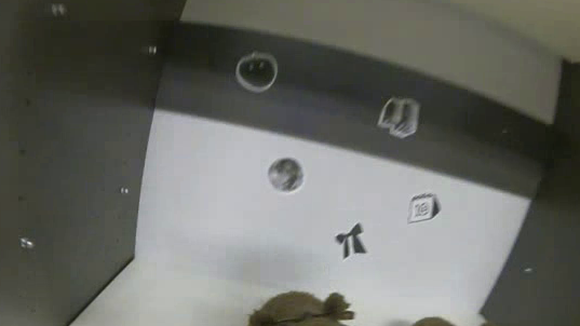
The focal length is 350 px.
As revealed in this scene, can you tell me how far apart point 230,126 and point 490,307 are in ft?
1.412

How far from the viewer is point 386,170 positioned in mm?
367

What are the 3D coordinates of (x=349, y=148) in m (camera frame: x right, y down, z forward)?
(0.063, -0.018, 0.366)

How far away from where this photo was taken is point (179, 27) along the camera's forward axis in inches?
13.60

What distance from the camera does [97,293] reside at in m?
0.285

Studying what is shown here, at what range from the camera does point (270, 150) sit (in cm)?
37.1

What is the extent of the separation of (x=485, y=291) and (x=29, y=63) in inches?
21.49

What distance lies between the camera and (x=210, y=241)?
394mm

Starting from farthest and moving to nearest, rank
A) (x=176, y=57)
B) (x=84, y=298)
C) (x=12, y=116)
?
1. (x=176, y=57)
2. (x=84, y=298)
3. (x=12, y=116)

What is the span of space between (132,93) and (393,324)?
1.315 feet

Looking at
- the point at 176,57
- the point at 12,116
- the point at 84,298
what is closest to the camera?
the point at 12,116

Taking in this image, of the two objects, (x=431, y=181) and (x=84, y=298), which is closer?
(x=84, y=298)

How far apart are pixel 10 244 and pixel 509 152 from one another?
477mm

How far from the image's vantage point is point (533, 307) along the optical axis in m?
0.304

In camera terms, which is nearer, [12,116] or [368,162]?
[12,116]

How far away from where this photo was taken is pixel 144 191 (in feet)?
1.250

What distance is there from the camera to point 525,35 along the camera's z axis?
1.059 ft

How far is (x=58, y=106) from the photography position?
0.587 feet

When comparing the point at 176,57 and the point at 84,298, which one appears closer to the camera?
the point at 84,298

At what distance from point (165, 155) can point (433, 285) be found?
1.237ft

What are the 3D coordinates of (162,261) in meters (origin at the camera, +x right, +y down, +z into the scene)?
(-0.162, 0.137, 0.397)

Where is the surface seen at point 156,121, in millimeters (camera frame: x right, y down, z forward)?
(-149, -56, 367)

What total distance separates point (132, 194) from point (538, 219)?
0.486m
